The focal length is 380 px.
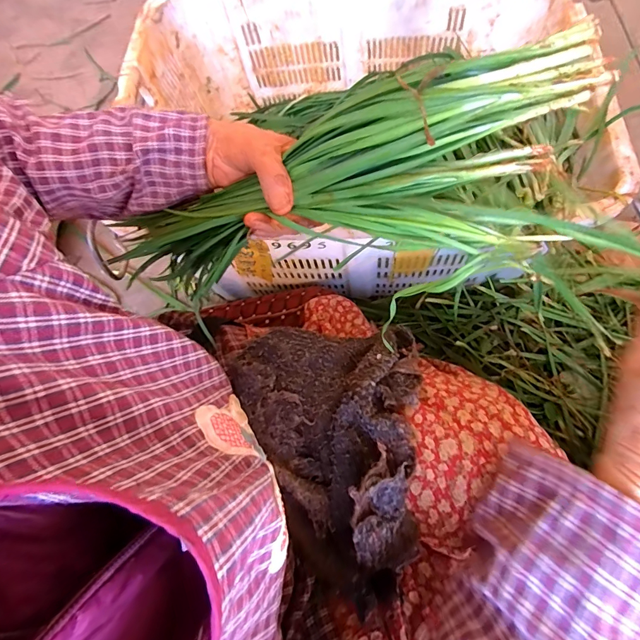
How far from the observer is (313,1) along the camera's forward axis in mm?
606

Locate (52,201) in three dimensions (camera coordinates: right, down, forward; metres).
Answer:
(-0.221, -0.100, 0.326)

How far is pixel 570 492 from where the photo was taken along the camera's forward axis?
211 millimetres

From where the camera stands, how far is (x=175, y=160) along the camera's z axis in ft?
1.042

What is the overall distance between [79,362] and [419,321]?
0.544 m

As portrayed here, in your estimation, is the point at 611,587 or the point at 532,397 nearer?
the point at 611,587

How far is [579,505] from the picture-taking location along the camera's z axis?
0.205 meters

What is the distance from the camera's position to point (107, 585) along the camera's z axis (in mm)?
137

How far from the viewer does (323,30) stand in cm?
65.6

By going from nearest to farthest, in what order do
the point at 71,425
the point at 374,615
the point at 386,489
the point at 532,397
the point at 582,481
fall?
1. the point at 71,425
2. the point at 582,481
3. the point at 386,489
4. the point at 374,615
5. the point at 532,397

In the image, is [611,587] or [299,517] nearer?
[611,587]

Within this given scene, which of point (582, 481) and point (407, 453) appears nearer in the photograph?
point (582, 481)

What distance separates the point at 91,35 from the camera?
1181 mm

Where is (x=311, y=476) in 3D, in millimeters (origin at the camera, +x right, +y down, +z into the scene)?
(-5, 136, 344)

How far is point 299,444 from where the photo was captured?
0.342 m

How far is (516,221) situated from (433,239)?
0.059 meters

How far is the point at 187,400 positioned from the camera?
0.250m

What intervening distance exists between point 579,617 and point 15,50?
1.831 metres

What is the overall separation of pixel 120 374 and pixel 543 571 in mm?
247

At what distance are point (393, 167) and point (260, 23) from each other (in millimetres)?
598

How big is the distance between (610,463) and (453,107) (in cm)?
21.9

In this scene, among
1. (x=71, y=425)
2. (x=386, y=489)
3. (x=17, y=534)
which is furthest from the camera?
(x=386, y=489)

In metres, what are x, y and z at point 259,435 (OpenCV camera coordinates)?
(-0.052, 0.102, 0.351)
